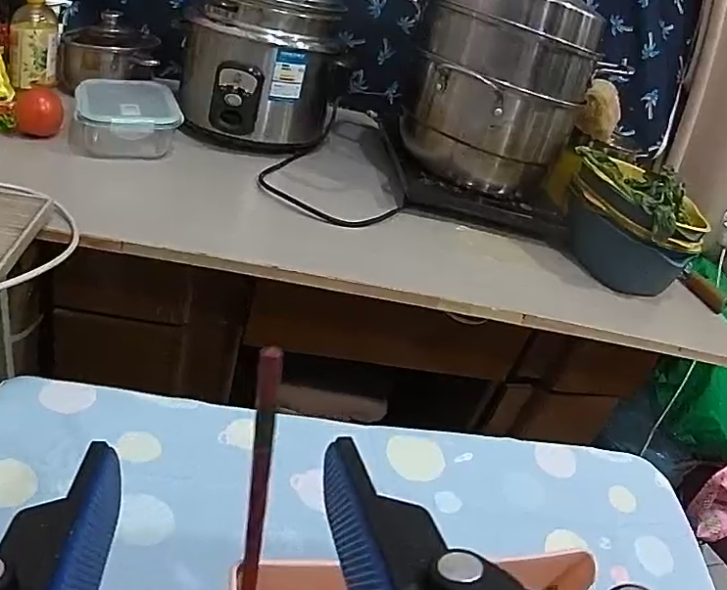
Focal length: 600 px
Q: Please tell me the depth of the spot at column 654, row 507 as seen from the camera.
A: around 537 mm
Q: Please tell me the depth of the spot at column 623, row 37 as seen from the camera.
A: around 1065 mm
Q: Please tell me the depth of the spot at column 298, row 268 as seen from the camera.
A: around 654 mm
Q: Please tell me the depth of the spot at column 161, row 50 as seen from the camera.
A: around 1025 mm
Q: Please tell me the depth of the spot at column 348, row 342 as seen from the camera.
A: around 841 mm
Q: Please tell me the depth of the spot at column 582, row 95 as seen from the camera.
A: around 846 mm
